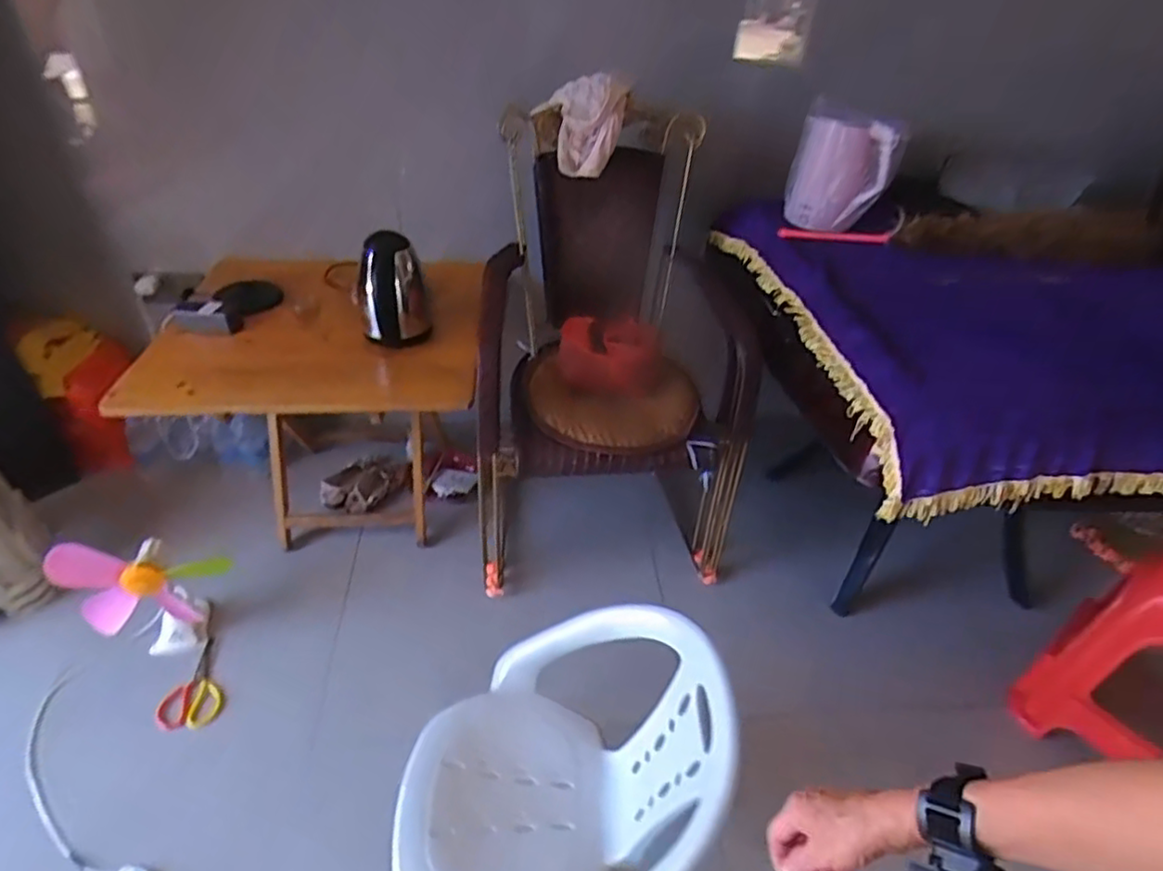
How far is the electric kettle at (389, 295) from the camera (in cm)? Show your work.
Edge pixels: (376, 230), (403, 346)
True size ≈ 25.2 cm
Size in pixels = √((403 − 376)² + (346 − 230)²) = 119 px
Focal length ≈ 670 px
Depth = focal length × true size / size in pixels = 670 × 25.2 / 119 = 141.9 cm
